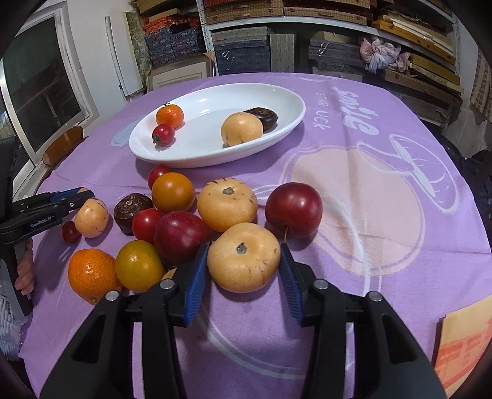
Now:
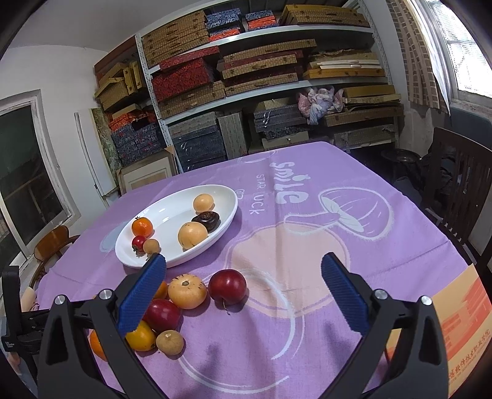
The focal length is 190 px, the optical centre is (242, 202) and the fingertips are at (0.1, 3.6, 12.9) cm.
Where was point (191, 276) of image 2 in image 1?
[237, 182]
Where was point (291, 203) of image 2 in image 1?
[361, 131]
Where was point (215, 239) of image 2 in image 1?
[273, 141]
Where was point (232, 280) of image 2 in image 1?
[310, 200]
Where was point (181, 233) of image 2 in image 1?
[227, 123]
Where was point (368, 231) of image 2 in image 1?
[439, 200]
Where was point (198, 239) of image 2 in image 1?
[251, 135]
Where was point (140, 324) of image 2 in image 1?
[144, 250]
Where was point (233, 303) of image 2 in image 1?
[297, 235]
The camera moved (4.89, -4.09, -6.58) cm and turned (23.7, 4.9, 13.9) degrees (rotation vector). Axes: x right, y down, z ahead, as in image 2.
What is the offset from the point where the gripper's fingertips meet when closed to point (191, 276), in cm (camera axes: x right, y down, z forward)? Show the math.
Match in image 1: (237, 182)
Lens distortion: too large to triangulate
Estimated depth: about 20.3 cm
Right of the camera: about -6.0 cm
Down from the camera: about 8.6 cm
From the fingertips = (right, down, depth) - fingertips = (-6.0, 8.6, 20.3) - (0.1, 3.6, 12.9) = (-6.1, 5.0, 7.4) cm
If I closed now, would that point be between the fingertips? no
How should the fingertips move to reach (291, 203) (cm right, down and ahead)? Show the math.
Match in image 1: (361, 131)
Lens distortion: too large to triangulate
Estimated depth: about 33.6 cm
Right of the camera: about 8.8 cm
Down from the camera: about 0.1 cm
From the fingertips = (right, down, depth) - fingertips = (8.8, 0.1, 33.6) - (0.1, 3.6, 12.9) = (8.7, -3.5, 20.7) cm
If I closed now, would that point be between the fingertips? no
